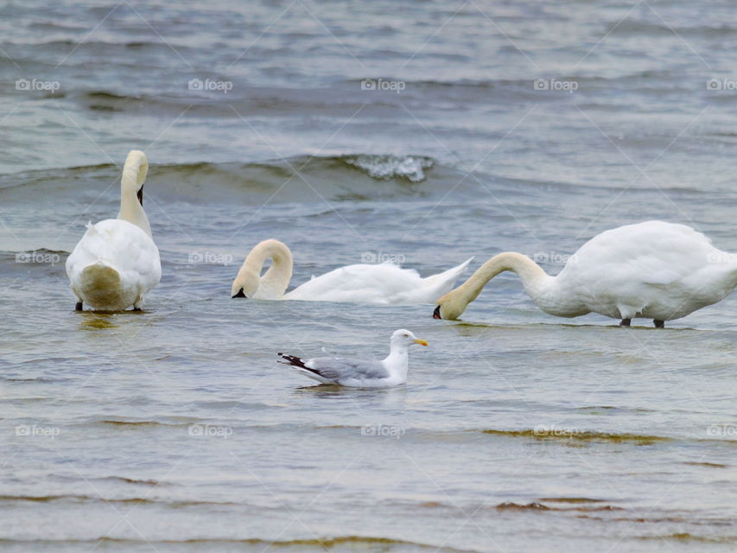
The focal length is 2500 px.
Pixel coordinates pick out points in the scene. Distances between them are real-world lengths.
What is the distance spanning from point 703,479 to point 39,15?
40.6 m

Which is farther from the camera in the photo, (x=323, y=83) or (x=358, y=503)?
(x=323, y=83)

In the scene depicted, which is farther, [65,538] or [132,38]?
[132,38]

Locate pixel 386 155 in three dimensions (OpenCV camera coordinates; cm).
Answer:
(25, -168, 3450)

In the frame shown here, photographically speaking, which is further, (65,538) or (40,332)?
(40,332)

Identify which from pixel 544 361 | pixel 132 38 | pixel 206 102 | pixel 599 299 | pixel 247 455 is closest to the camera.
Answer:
pixel 247 455

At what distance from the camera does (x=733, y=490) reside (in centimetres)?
997

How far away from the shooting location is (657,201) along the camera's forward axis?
30800 millimetres

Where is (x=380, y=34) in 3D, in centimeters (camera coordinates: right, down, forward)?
(24, -490, 5053)

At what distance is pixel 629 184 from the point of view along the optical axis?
3269cm

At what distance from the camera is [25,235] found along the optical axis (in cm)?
2586

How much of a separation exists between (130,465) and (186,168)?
22.4 m

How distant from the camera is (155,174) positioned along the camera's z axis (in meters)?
32.3

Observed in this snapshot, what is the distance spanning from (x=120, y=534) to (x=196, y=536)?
0.87ft

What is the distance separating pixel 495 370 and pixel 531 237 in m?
11.8

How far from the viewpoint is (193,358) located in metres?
15.3

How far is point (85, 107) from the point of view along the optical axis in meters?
39.1

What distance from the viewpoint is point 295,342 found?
16.6 m

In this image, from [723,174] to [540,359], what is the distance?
19.0 metres

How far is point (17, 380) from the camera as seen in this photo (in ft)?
44.6

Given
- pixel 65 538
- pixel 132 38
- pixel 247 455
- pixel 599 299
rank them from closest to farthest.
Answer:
pixel 65 538
pixel 247 455
pixel 599 299
pixel 132 38

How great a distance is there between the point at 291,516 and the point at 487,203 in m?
21.0

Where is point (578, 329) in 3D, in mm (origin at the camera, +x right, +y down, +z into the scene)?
(1539, 390, 18329)
